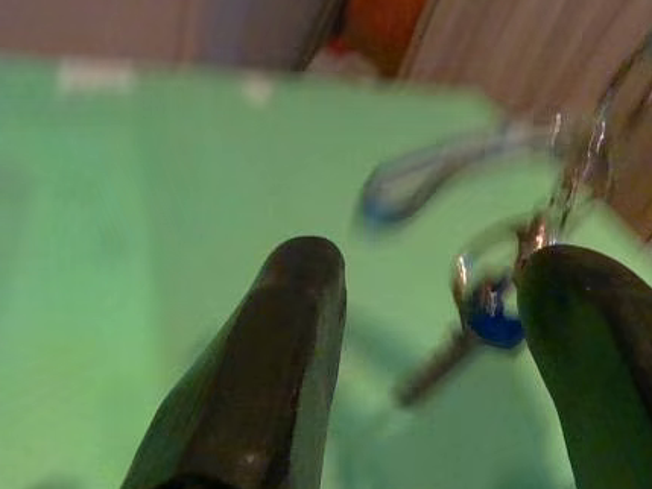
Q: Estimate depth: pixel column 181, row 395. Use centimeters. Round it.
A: 7 cm
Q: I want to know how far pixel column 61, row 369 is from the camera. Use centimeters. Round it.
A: 24 cm
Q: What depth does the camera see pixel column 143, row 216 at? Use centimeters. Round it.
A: 31 cm
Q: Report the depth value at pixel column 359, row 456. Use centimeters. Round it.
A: 24 cm
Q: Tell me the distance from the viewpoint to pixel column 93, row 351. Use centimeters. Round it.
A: 25 cm
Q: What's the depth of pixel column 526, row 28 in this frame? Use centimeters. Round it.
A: 84 cm
